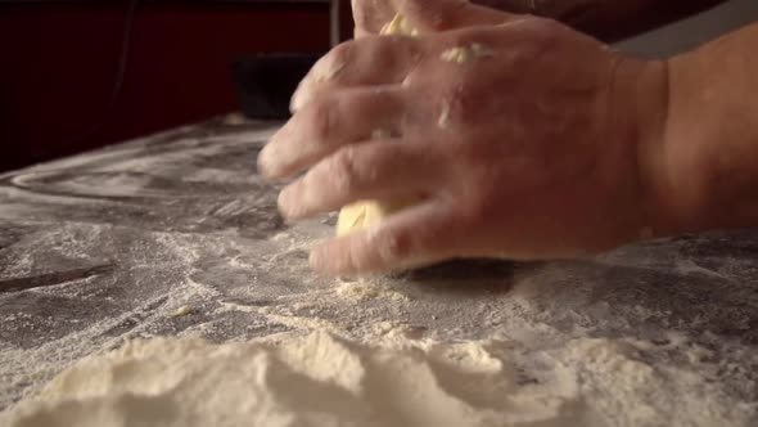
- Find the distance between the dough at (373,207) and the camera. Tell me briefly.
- It's roughly 435 millimetres from the lens.
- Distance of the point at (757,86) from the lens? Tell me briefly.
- 363 millimetres.
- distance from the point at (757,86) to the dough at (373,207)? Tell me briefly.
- About 154 millimetres apart.
